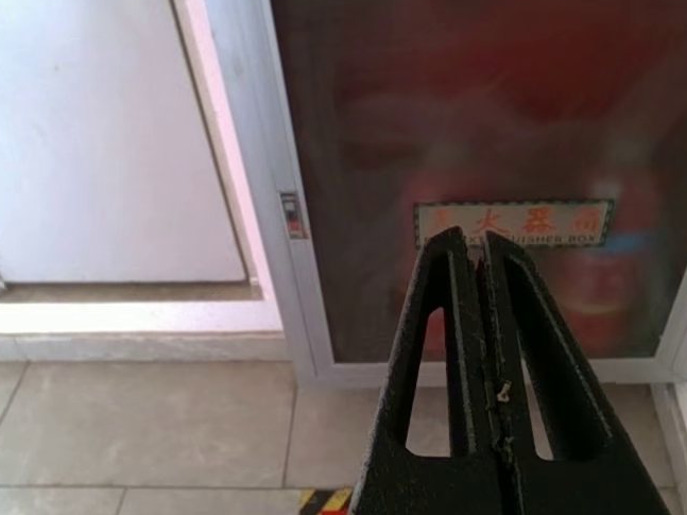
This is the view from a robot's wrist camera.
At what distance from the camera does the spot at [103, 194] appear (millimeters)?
1273 mm.
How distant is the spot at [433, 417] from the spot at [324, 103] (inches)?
28.7 in.
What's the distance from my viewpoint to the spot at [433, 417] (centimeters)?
133.8 cm.
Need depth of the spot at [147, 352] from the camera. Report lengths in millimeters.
1509 mm.
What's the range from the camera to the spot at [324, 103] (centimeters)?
84.7 cm.
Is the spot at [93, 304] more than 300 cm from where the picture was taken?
No.
